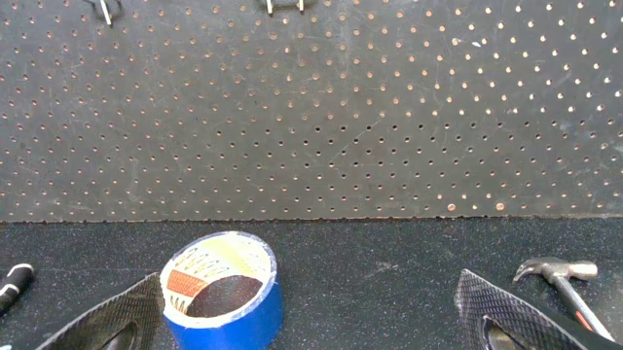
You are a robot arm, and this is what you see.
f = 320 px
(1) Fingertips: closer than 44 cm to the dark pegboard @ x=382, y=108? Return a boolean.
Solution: true
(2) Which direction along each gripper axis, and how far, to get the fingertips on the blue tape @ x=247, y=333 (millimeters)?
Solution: It's 44 mm to the left, 123 mm down and 66 mm forward in the gripper's frame.
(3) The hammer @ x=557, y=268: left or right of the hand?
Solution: right
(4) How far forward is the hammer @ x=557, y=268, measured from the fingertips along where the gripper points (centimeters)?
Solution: About 12.8 cm.
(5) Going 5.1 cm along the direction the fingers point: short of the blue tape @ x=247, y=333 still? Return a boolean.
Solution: true
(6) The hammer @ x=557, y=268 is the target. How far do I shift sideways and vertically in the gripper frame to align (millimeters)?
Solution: To center the hammer @ x=557, y=268 on the tool axis, the gripper moves 205 mm to the right and 119 mm down.
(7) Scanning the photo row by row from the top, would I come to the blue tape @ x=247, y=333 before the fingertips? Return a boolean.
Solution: False.
